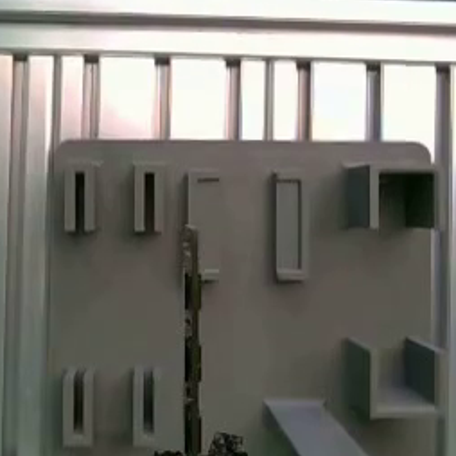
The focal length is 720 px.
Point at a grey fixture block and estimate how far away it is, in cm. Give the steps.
Pixel: (392, 381)
Opposite edges: (345, 380), (444, 377)
Size in pixels = sqrt((444 - 345)^2 + (380 - 377)^2) = 99 px
True size ≈ 5.0 cm
Distance from the camera = focal length * true size / size in pixels = 720 * 5.0 / 99 = 36.4 cm
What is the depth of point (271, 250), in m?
0.39
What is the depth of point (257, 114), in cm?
39.7
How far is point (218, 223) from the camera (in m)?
0.38
